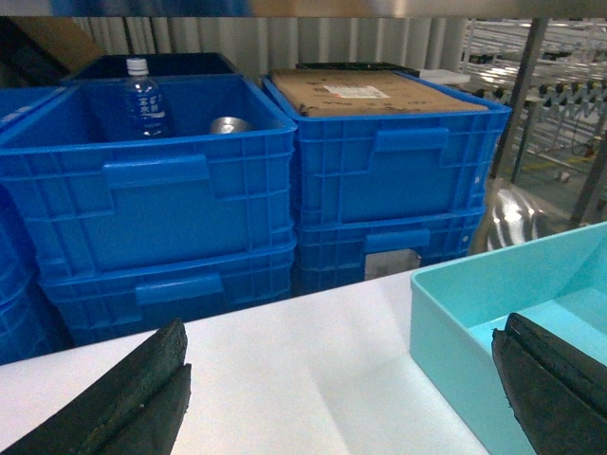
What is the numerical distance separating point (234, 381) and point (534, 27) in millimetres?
1420

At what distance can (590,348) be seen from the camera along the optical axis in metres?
0.42

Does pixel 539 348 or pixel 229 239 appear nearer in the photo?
pixel 539 348

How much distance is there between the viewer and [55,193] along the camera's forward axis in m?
0.40

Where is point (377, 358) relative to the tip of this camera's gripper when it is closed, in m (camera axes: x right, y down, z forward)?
(0.061, 0.110, 0.313)

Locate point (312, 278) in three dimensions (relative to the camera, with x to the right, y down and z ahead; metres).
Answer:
(0.001, 0.066, 0.604)

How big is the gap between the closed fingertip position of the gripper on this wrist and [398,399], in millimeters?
309

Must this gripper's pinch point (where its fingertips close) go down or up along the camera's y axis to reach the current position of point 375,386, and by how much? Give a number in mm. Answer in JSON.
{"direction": "down", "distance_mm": 127}

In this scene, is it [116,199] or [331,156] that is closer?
[116,199]

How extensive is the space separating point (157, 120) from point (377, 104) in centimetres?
38.7

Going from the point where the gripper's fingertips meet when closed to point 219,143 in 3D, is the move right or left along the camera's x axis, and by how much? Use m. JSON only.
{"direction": "left", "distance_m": 0.109}

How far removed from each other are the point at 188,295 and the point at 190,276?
2.4 centimetres

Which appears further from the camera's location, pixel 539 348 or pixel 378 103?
pixel 378 103

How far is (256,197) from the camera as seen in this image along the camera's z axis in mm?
467

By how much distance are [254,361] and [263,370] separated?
15 mm

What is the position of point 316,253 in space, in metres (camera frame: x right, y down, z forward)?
(0.007, 0.026, 0.580)

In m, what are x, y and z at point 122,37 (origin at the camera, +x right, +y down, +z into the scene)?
(-0.778, -0.822, 1.572)

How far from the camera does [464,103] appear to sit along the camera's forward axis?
0.61m

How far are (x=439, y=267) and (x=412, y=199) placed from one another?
0.21 m

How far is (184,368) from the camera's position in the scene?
0.332 ft

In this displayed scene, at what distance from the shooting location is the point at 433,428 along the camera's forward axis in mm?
341

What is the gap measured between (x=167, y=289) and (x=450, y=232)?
432mm

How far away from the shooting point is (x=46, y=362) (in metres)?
0.41

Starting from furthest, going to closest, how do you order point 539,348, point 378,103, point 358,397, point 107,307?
point 378,103 → point 107,307 → point 358,397 → point 539,348

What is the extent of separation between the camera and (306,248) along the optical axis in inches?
22.56

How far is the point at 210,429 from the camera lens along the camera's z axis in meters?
0.34

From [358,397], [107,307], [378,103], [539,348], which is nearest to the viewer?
[539,348]
